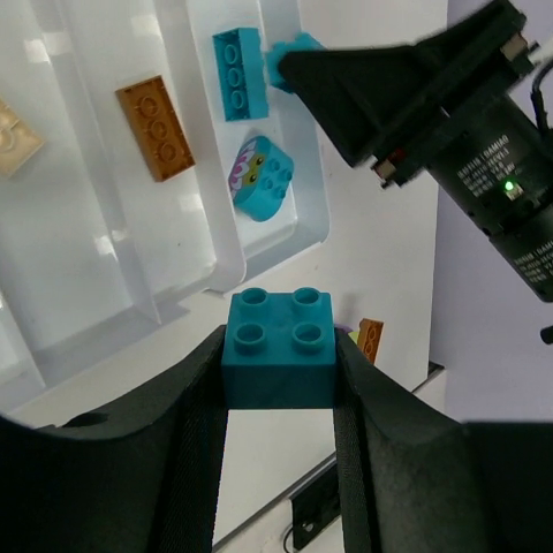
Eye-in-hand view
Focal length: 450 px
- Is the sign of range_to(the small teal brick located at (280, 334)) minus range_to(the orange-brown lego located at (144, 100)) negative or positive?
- negative
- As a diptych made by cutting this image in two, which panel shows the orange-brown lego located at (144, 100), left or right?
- left
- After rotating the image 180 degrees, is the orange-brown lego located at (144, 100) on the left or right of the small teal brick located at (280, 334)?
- right
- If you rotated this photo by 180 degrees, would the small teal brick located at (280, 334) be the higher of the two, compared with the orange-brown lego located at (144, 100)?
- yes
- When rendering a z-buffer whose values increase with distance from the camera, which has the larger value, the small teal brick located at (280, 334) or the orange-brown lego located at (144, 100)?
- the orange-brown lego
